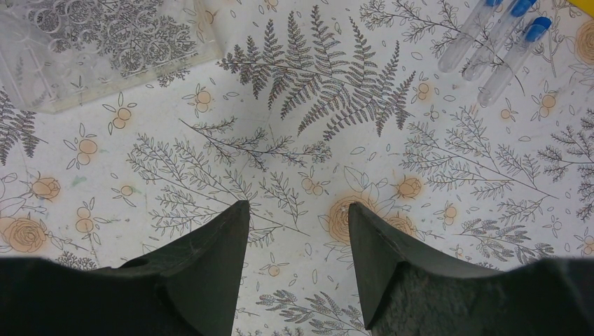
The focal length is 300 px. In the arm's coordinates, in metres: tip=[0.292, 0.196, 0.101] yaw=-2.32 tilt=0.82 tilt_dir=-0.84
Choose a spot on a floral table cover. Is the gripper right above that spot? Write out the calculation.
Floral table cover: at (318, 122)
Spot straight below the gripper: (288, 186)
Offset right in the picture ≈ 0.025 m
Offset up in the picture ≈ 0.051 m
Picture right, in the arm's axes = (cos(yaw), sin(yaw)) = (cos(-2.32), sin(-2.32)) = (-0.681, -0.732)
Picture up, in the arm's axes = (-sin(yaw), cos(yaw)) = (0.732, -0.681)
Move = offset right × picture right + offset up × picture up = 0.025 × (-0.681, -0.732) + 0.051 × (0.732, -0.681) = (0.020, -0.053) m
Goal = tip + move = (0.292, 0.196) + (0.020, -0.053) = (0.312, 0.143) m
Distance to move = √(0.020² + (-0.053)²) = 0.057 m
Lined up (within 0.02 m)? 0.057 ≥ 0.02, so no
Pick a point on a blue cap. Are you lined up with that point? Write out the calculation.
Blue cap: at (541, 24)
Spot straight below the gripper: (288, 186)
Offset right in the picture ≈ 0.208 m
Offset up in the picture ≈ 0.132 m
Picture right, in the arm's axes = (cos(yaw), sin(yaw)) = (cos(-2.32), sin(-2.32)) = (-0.681, -0.732)
Picture up, in the arm's axes = (-sin(yaw), cos(yaw)) = (0.732, -0.681)
Move = offset right × picture right + offset up × picture up = 0.208 × (-0.681, -0.732) + 0.132 × (0.732, -0.681) = (-0.045, -0.242) m
Goal = tip + move = (0.292, 0.196) + (-0.045, -0.242) = (0.247, -0.046) m
Distance to move = √((-0.045)² + (-0.242)²) = 0.246 m
Lined up (within 0.02 m)? 0.246 ≥ 0.02, so no
